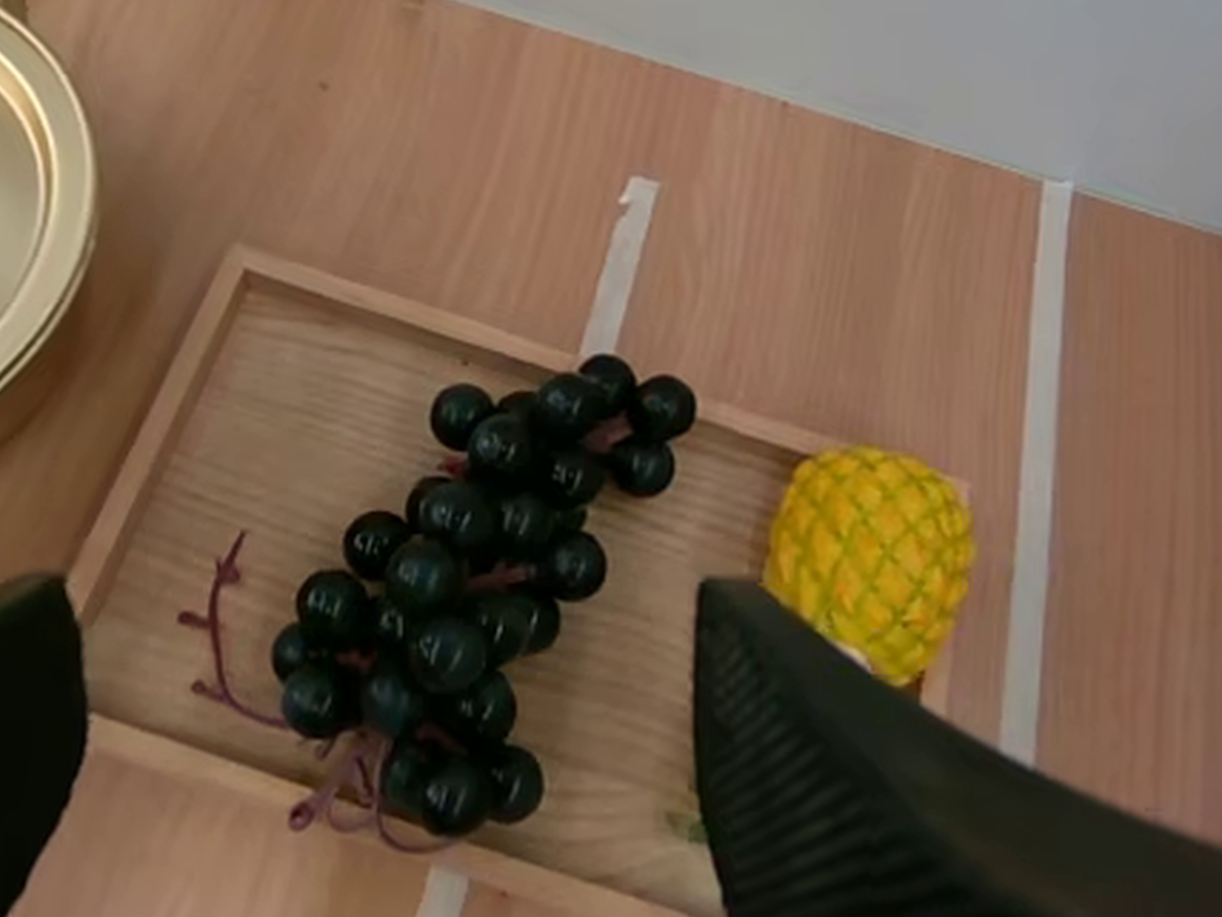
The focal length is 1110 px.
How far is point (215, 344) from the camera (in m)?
0.367
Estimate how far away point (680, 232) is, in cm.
42.4
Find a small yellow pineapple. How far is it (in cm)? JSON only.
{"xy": [869, 558], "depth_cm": 30.9}
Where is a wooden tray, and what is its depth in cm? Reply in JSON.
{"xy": [286, 424], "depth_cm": 36.6}
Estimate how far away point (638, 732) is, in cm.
33.6
